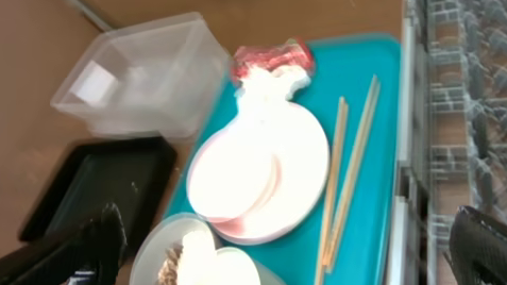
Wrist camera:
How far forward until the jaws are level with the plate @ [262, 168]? 29.0 cm.
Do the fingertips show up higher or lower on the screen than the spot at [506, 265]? Higher.
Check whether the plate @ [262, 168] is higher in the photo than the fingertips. Yes.
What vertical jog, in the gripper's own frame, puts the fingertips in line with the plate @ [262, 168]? Down by 19.3 cm.
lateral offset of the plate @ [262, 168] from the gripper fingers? Left by 3.1 cm.
